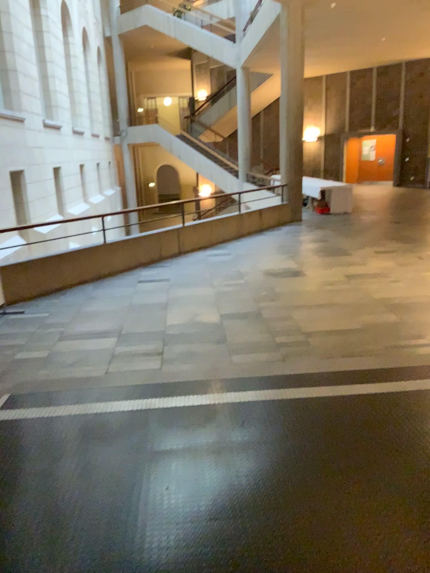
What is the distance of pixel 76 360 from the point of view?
13.8ft

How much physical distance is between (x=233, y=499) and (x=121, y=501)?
54 cm

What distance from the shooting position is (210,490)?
237 centimetres

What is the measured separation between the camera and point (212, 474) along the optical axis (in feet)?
8.20

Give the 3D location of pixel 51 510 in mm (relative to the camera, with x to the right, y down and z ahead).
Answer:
(-778, 1101, 2283)

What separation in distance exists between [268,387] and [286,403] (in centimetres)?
27

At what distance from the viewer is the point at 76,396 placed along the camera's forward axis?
3502mm

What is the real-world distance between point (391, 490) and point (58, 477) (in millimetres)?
1703

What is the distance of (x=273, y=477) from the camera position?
8.07 feet

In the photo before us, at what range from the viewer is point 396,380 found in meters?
3.53

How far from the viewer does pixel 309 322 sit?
4.83 m

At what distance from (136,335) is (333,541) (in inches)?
119

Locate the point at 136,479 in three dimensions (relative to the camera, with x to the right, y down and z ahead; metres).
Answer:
(-0.40, 1.04, 2.49)

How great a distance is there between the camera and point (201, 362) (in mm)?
4062

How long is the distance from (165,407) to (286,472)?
106cm

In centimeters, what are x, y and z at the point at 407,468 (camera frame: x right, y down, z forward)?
(100, 97, 246)

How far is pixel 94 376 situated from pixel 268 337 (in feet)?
5.36

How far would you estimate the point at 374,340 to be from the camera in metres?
4.34
